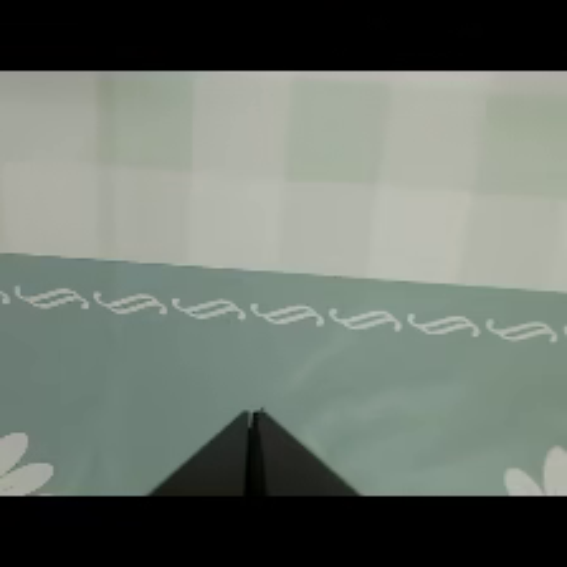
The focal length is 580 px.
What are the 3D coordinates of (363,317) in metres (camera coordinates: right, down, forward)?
(0.057, 0.001, 0.281)

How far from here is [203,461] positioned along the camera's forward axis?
0.490 ft

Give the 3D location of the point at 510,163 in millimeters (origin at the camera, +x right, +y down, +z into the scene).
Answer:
(118, -68, 259)

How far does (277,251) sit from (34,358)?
0.131 meters

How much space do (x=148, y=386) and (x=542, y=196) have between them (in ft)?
0.676

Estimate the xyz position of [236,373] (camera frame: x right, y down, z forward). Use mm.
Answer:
(-5, 29, 289)

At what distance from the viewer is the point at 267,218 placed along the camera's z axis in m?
0.268

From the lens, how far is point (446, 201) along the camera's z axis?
26.5 cm

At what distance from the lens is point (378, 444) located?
29.7 centimetres

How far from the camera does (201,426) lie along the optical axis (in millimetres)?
296

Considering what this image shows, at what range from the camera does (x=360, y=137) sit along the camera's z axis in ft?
0.844

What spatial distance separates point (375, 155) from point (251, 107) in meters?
0.059

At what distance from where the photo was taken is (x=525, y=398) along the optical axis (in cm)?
29.0

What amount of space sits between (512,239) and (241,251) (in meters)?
0.126

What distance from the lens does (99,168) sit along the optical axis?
10.32 inches

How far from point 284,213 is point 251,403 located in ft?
0.315

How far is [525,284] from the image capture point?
0.902 feet

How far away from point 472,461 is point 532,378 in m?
0.053
